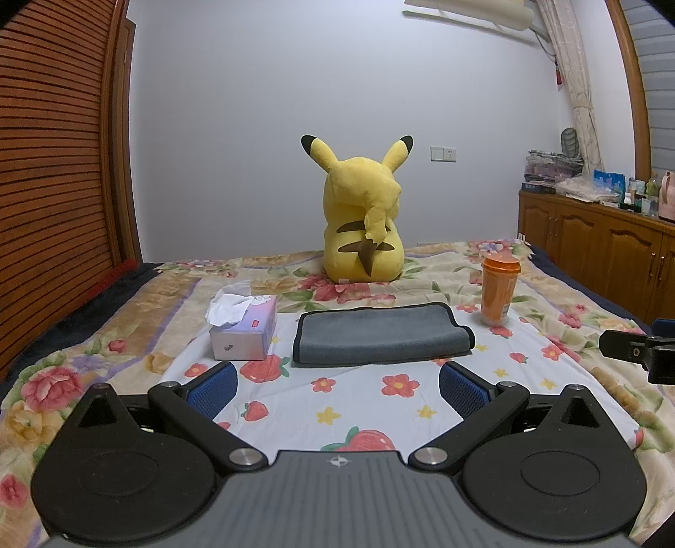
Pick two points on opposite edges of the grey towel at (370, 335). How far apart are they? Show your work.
True size ≈ 30.3 cm
Edges: (293, 341), (471, 329)
Size in the image = sqrt((471 - 293)^2 + (341 - 329)^2) = 178 px
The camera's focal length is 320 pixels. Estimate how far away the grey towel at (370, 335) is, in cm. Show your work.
Depth = focal length * true size / size in the image = 320 * 30.3 / 178 = 54.5 cm
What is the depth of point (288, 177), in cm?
173.2
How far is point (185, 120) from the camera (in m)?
1.53
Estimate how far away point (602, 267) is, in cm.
115.4
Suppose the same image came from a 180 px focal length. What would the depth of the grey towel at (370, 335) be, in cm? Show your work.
Depth = focal length * true size / size in the image = 180 * 30.3 / 178 = 30.6 cm
